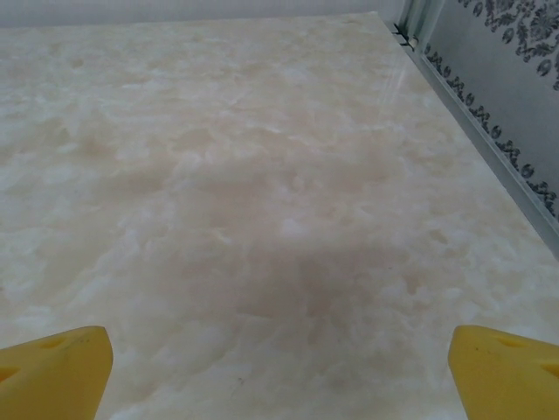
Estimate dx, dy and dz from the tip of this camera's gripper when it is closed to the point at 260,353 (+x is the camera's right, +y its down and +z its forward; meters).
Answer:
(-0.012, 0.046, 0.106)

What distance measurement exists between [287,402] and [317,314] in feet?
0.17

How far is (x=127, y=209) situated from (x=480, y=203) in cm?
27.7

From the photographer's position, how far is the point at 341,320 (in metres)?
0.21

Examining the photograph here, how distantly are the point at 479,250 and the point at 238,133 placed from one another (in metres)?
0.22

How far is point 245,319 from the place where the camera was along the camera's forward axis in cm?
21.1

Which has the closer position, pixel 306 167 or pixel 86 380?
pixel 86 380

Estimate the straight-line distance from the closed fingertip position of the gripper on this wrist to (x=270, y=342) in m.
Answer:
0.12

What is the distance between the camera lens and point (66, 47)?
1.236 feet

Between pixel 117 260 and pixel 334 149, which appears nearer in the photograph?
pixel 117 260

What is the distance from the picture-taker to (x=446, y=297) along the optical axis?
0.743 ft

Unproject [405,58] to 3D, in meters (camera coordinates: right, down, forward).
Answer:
(0.148, -0.183, 0.401)

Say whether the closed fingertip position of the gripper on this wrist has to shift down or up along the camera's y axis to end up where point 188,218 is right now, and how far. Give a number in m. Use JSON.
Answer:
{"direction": "up", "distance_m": 0.032}

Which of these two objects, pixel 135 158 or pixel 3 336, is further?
pixel 135 158

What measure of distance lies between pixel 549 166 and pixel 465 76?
6.26 inches

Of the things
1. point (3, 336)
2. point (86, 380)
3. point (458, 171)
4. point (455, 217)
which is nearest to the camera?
point (86, 380)

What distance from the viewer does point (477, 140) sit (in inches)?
15.47

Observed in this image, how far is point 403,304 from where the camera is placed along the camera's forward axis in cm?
22.2

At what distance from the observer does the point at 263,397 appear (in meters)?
0.19

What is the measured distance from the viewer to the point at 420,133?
0.32 meters

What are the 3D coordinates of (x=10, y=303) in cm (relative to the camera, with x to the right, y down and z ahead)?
(-16.5, 5.5, 20.9)

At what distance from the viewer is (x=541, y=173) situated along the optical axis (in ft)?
1.09

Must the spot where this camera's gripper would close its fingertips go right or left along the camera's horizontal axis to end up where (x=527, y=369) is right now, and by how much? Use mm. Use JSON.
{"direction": "right", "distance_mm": 48}

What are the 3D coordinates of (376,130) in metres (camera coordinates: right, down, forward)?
(0.091, -0.078, 0.322)

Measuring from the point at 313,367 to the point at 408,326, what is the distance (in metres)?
0.07

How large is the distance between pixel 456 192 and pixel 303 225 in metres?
0.13

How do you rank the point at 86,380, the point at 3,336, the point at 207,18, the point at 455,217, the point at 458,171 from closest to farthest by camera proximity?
the point at 86,380, the point at 3,336, the point at 455,217, the point at 458,171, the point at 207,18
